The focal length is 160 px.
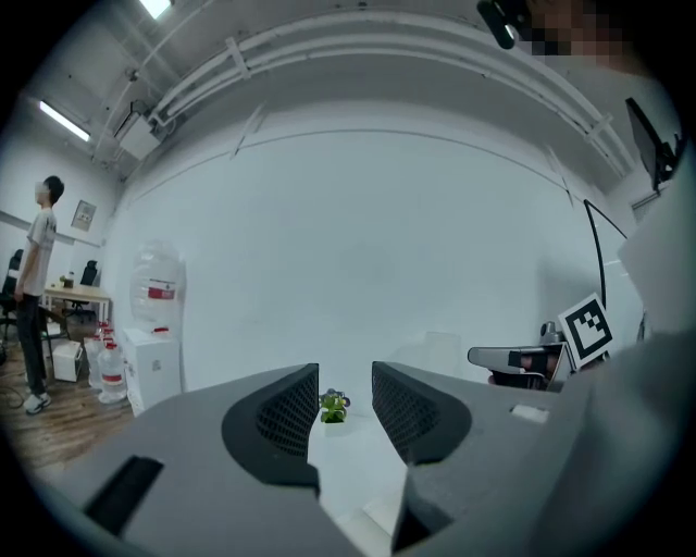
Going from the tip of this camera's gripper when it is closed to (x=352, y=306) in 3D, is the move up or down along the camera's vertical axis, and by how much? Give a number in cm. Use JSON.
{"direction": "down", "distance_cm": 5.2}

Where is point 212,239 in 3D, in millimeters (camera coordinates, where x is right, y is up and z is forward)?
(-769, 223, 771)

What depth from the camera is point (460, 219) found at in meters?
0.625

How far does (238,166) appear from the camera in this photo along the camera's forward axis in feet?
2.775

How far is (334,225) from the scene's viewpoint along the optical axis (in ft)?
2.250

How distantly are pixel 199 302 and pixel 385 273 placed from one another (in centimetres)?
97.6

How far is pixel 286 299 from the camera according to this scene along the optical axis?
25.87 inches

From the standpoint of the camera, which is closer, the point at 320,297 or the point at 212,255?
the point at 320,297

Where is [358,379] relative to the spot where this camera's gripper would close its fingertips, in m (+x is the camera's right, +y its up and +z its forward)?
(0.034, -0.330, 0.458)

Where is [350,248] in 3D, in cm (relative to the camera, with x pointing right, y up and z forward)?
(1.4, 12.3, 66.0)

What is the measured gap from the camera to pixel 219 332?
673 mm

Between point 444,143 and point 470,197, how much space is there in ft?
1.298

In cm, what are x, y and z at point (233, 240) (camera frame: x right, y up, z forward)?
(-59.5, 19.8, 74.6)

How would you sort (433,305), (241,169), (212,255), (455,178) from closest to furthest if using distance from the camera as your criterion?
(433,305) → (455,178) → (212,255) → (241,169)

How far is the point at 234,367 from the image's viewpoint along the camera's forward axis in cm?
63.4

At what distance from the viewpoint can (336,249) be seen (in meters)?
0.666

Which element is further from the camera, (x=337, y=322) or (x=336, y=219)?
(x=336, y=219)

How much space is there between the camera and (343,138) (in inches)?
30.40

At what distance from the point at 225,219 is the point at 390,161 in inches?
37.38

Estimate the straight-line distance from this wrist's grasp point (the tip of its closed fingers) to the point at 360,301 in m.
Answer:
0.513

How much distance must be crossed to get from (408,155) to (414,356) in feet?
3.123

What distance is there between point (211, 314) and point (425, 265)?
104.1 cm

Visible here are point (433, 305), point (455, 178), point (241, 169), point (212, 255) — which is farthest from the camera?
point (241, 169)

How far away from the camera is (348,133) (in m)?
0.776

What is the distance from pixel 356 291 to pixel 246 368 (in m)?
0.613

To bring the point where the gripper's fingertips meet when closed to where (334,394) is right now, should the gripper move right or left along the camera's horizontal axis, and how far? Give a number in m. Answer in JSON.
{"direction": "left", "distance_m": 0.049}

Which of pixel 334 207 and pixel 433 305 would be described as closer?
pixel 433 305
